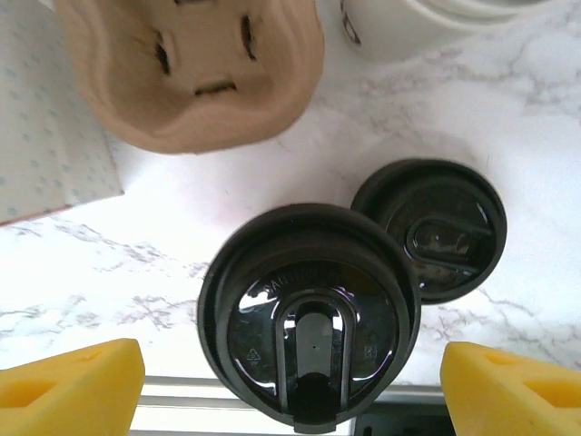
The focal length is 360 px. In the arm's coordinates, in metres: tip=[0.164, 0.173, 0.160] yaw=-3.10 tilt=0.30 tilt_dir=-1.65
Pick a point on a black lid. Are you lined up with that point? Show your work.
Black lid: at (310, 302)
Going straight down, the gripper lands at: (289, 307)
Error right in the picture ≈ 0.007 m
Error up in the picture ≈ 0.003 m
Picture right, in the arm's axes = (cos(yaw), sin(yaw)) = (cos(-3.10), sin(-3.10)) = (-0.999, -0.042)
Picture up, in the arm's axes = (-sin(yaw), cos(yaw)) = (0.042, -0.999)
Move = error right × picture right + error up × picture up = 0.007 × (-0.999, -0.042) + 0.003 × (0.042, -0.999) = (-0.007, -0.003) m
Target = tip + move = (0.164, 0.173) + (-0.007, -0.003) = (0.157, 0.170) m
Distance to move = √((-0.007)² + (-0.003)²) = 0.008 m
Lined up (within 0.02 m)? 0.008 < 0.02, so yes
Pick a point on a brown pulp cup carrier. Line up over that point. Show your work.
Brown pulp cup carrier: at (180, 76)
Going straight down, the gripper lands at: (289, 307)
Error right in the picture ≈ -0.056 m
Error up in the picture ≈ 0.095 m
Picture right, in the arm's axes = (cos(yaw), sin(yaw)) = (cos(-3.10), sin(-3.10)) = (-0.999, -0.042)
Picture up, in the arm's axes = (-sin(yaw), cos(yaw)) = (0.042, -0.999)
Move = error right × picture right + error up × picture up = -0.056 × (-0.999, -0.042) + 0.095 × (0.042, -0.999) = (0.060, -0.093) m
Target = tip + move = (0.164, 0.173) + (0.060, -0.093) = (0.224, 0.080) m
Distance to move = √(0.060² + (-0.093)²) = 0.111 m
Lined up already (within 0.02 m)? 0.111 ≥ 0.02, so no
